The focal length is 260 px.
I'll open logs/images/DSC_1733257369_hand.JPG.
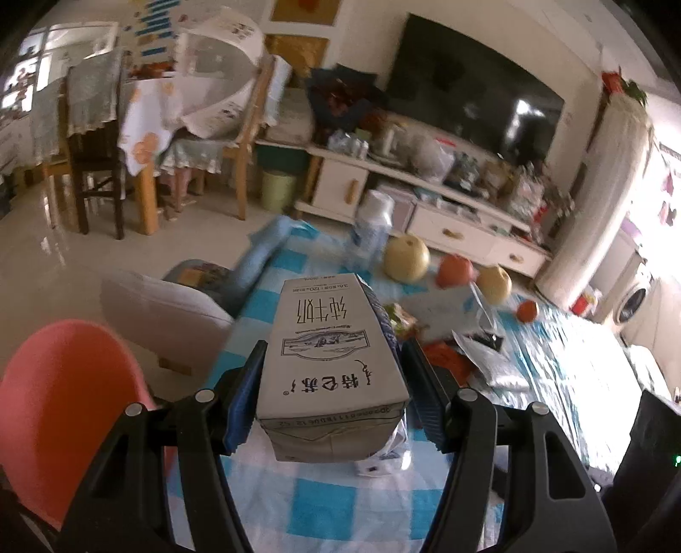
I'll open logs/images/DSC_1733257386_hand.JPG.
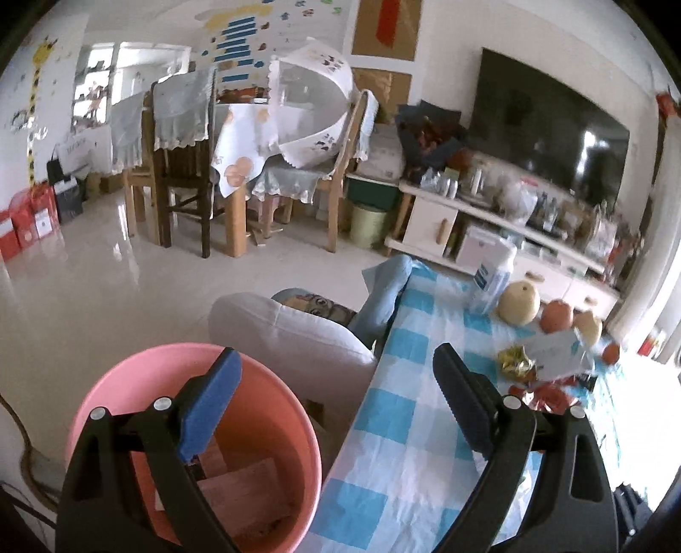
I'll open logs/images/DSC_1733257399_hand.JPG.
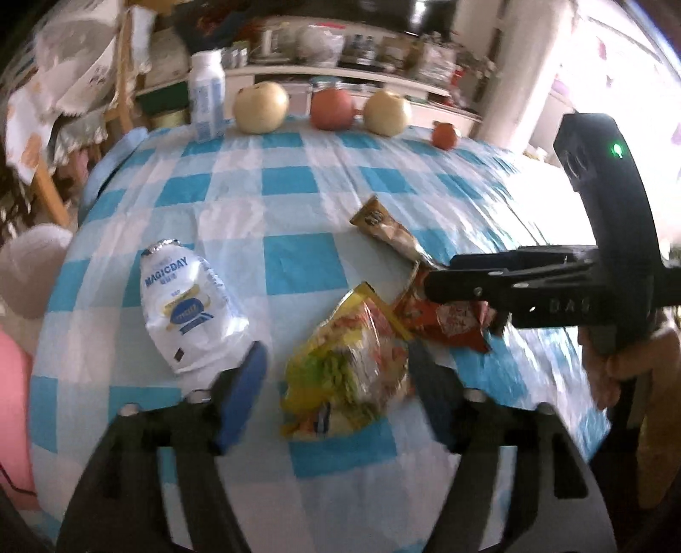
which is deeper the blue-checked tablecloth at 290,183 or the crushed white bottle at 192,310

The blue-checked tablecloth.

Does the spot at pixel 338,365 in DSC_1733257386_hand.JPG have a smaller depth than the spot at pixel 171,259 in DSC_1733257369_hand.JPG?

Yep.

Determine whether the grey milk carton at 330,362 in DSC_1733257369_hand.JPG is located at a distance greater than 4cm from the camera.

Yep.

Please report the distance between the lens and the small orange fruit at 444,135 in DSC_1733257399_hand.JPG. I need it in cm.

37.2cm.

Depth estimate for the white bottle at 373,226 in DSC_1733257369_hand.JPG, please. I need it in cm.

38.8cm.

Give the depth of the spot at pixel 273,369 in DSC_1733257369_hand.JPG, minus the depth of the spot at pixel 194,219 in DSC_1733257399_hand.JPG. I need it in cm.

-10.8cm.

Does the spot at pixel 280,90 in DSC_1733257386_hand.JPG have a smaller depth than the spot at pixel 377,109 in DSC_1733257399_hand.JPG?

Nope.

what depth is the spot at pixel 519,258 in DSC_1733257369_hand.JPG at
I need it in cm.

147.0cm.

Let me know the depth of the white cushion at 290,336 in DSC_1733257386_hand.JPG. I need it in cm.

31.6cm.

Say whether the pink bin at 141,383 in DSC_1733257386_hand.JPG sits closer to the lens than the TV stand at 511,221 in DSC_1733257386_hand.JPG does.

Yep.

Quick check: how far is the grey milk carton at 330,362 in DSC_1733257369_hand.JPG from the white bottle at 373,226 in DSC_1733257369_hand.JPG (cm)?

31.8cm.

